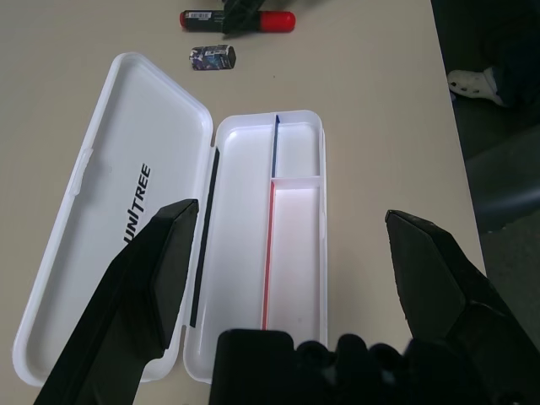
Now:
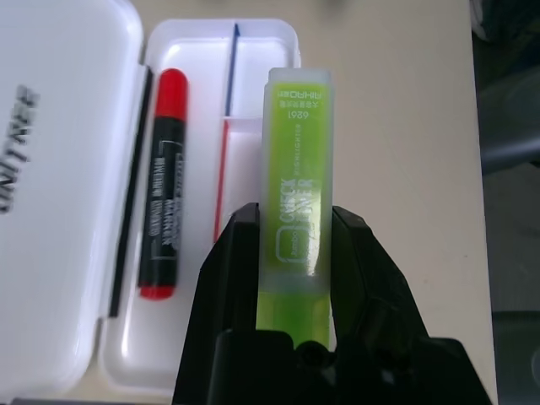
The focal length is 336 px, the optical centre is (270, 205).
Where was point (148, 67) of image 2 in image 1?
[216, 148]
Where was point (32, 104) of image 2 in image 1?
[147, 175]
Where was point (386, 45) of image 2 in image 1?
[388, 121]
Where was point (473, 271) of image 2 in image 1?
hidden
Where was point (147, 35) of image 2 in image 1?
[215, 127]
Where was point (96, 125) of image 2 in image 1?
[183, 188]
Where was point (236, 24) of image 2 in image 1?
[277, 115]
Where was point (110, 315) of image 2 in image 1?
[191, 324]
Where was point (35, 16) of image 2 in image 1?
[153, 122]
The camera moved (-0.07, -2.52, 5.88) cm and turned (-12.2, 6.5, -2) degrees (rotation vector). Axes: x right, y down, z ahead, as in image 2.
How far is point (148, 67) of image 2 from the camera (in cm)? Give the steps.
Match in image 1: (216, 148)
Lens distortion: small
Without the rotation = (216, 148) rotated by (12.2, -6.5, 2) degrees = (175, 65)
Shift in x = 175 - 148 = 27 px
Pixels from centre = 175 - 270 = -95 px
Depth = (focal length · move right - pixels from centre · move ahead) / shift = (336 · (-0.07) - (-95) · 5.88) / 27 = (-23.52 - (-558.6)) / 27 = 535.08 / 27 = 19.8 cm
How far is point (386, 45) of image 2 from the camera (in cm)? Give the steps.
Match in image 1: (388, 121)
Lens distortion: small
Without the rotation = (388, 121) rotated by (12.2, -6.5, 2) degrees = (358, 48)
Shift in x = 358 - 386 = -28 px
Pixels from centre = 358 - 270 = 88 px
Depth = (focal length · move right - pixels from centre · move ahead) / shift = (336 · (-0.07) - 88 · 5.88) / (-28) = (-23.52 - 517.44) / (-28) = -540.96 / (-28) = 19.3 cm
